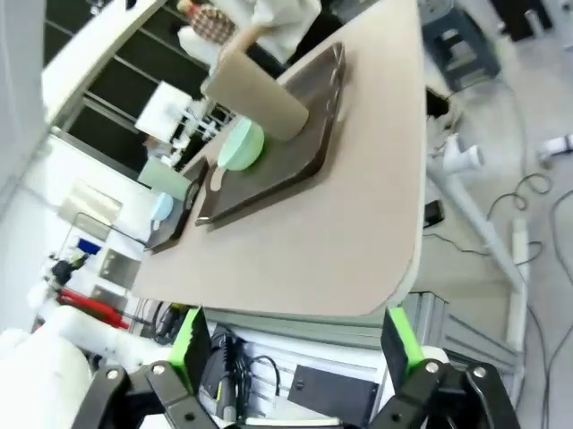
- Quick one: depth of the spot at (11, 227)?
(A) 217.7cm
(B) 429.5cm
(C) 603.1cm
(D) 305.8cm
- (D)
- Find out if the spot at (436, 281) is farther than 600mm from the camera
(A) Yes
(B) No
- (A)
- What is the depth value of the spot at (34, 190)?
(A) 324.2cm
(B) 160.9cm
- (A)
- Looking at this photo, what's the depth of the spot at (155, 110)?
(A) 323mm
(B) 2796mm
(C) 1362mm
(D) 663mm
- (B)
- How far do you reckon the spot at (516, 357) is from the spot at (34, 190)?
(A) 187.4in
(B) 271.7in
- (A)
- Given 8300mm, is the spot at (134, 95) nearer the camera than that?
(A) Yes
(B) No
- (A)
